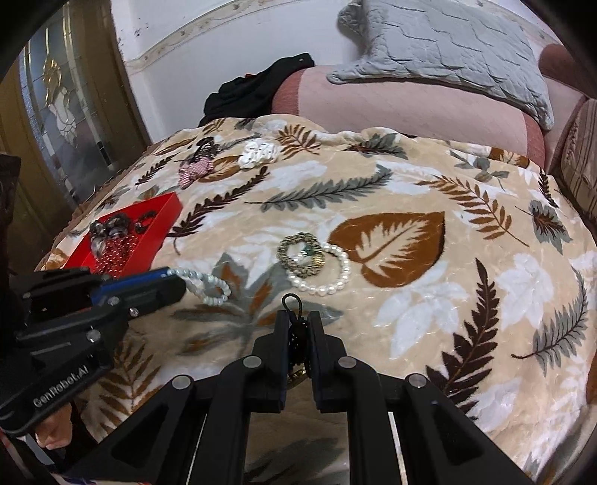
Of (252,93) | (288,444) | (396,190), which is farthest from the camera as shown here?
(252,93)

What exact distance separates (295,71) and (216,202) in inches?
19.66

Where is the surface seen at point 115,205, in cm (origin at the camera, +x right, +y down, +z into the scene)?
(-48.4, -14.2, 46.8)

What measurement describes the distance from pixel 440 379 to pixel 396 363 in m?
0.043

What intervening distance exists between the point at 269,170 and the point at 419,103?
1.285 ft

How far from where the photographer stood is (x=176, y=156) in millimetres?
547

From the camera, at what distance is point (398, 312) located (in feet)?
0.624

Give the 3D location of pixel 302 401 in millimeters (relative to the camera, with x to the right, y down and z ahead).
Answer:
(6, 104, 142)

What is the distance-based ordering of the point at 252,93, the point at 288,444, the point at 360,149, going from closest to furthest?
the point at 288,444, the point at 360,149, the point at 252,93

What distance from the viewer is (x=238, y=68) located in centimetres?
67.1

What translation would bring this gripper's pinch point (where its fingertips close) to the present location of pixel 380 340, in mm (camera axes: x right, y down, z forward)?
(71, 33, 45)

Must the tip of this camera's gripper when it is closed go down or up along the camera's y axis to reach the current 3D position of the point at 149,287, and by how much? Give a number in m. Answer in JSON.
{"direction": "up", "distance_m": 0.019}

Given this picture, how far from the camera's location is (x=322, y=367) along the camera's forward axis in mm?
79

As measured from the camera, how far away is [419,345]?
16.3 centimetres

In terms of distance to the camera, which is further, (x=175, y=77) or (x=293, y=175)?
(x=175, y=77)

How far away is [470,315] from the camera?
0.166 m

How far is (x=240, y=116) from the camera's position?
1.952ft

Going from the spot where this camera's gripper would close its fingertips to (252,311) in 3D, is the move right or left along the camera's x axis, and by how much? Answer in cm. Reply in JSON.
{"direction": "left", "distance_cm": 4.1}

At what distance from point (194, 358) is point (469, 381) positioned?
9.41 inches

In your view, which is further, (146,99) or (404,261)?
(146,99)

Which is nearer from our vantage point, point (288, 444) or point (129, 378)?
point (288, 444)

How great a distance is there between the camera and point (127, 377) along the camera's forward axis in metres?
0.165

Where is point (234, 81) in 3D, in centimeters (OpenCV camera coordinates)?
(-21.9, -64.7, 63.2)

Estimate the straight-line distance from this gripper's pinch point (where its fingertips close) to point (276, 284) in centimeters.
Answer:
10.3

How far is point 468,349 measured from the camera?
14.5 centimetres

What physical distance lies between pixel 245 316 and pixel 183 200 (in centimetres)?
29.0

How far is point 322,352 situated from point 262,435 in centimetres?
10.1
